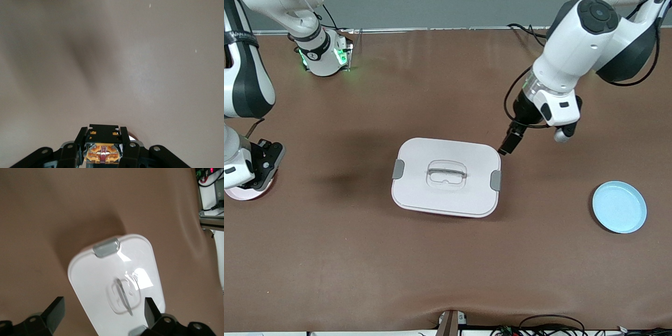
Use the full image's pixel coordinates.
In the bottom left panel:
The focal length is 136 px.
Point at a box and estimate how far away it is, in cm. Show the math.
Pixel: (91, 273)
Edges: (81, 304), (156, 267)
Span in the image = √((156 − 81)² + (304 − 267)²) = 84 px
Real span ≈ 23.5 cm
Depth = focal length × real span / span in the image = 136 × 23.5 / 84 = 38.0 cm
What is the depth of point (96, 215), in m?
0.458
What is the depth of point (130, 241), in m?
0.345
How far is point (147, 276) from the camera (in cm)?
39.1
